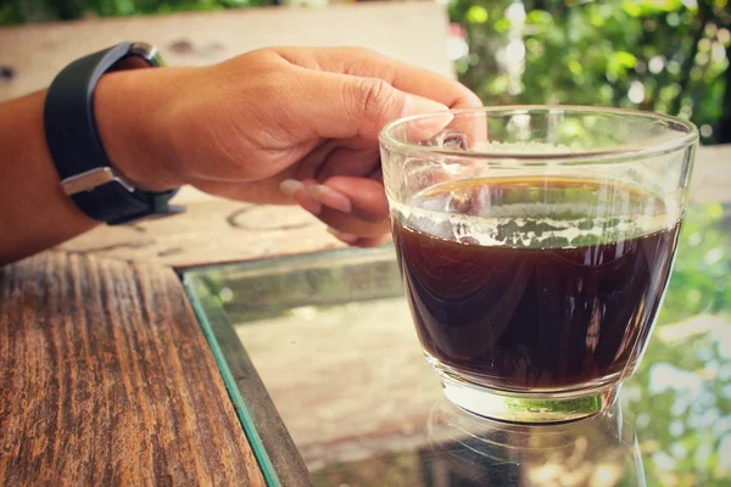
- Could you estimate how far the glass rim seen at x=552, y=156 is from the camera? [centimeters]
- Roughly 28.4 cm.
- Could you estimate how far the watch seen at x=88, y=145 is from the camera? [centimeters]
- Roughly 42.6 cm.
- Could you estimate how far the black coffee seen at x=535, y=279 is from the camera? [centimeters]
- Roughly 29.8 cm.
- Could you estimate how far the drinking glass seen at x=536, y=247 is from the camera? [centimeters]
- Roughly 29.7 cm.
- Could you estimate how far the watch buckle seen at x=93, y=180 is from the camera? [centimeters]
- Roughly 42.8 cm.
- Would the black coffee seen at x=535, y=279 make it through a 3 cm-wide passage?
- no
